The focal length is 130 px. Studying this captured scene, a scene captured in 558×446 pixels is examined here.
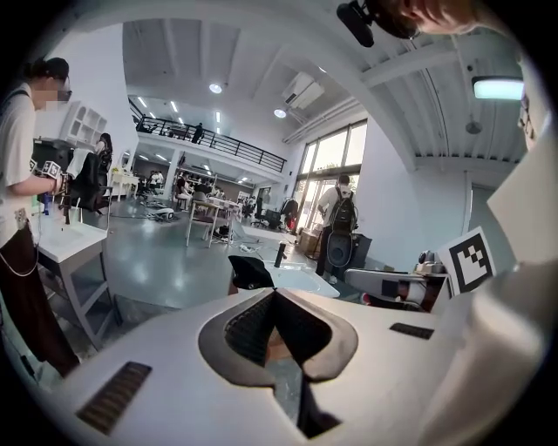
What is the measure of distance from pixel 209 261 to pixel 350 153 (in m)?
4.660

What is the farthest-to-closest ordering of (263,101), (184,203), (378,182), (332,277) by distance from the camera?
1. (263,101)
2. (184,203)
3. (378,182)
4. (332,277)

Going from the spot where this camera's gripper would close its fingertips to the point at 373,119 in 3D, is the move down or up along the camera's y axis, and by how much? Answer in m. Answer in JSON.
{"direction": "up", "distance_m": 2.913}

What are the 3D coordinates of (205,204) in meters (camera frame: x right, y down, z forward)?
(-0.983, -0.256, 1.675)

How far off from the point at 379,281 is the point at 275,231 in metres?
4.915

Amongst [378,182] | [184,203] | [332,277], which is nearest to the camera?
[332,277]

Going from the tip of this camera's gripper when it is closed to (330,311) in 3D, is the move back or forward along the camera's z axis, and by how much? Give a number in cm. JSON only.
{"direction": "back", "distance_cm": 4.6}

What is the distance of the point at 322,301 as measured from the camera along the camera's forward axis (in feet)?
0.238

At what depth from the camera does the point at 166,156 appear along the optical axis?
441.5cm

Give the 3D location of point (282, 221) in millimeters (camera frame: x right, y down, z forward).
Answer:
(273, -49, 5860)

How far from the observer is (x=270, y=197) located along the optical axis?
7.316 meters

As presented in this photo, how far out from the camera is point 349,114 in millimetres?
3311

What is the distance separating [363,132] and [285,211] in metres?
3.916

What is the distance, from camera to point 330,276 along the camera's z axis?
2123mm

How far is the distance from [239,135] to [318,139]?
12.594 feet

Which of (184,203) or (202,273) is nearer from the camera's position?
(202,273)

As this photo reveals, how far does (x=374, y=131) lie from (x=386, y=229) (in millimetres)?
2617

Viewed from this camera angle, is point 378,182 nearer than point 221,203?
No

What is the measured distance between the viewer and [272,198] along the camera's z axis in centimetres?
724.0

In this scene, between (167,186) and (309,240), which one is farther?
(167,186)

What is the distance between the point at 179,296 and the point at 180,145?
20.670ft

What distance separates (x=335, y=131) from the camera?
4.316 metres

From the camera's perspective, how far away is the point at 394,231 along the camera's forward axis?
2.020 meters

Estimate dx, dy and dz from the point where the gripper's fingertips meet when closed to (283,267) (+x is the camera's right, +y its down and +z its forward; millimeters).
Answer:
(42, 272, 808)

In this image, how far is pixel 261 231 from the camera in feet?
14.488

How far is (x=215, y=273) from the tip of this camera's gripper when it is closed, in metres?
1.525

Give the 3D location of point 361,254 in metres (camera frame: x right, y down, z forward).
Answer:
(1.505, 0.572, 2.075)
